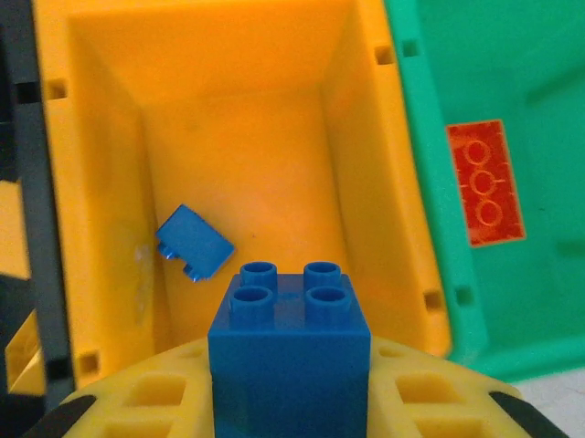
camera to the flat orange brick at (484,182) distance pls
(in inches)
7.3
Give the depth of the blue brick at (288,342) relative to the camera. (in inches)
2.6
Which sits in front relative to the camera, the spot at (211,119) or the yellow-orange bin at (366,182)?
yellow-orange bin at (366,182)
Distance from camera: which is greater, the green bin at (512,82) or the spot at (397,102)?
green bin at (512,82)
Report the depth value at the spot at (363,42). (in inches)
5.1
Compute the depth of the spot at (271,328) in camera coordinates. (in inches)
2.7
Depth of the spot at (219,360) from the viewer? (in inches)
2.7
How far off is the spot at (561,310) from whoever took this picture? (in inches)
7.8
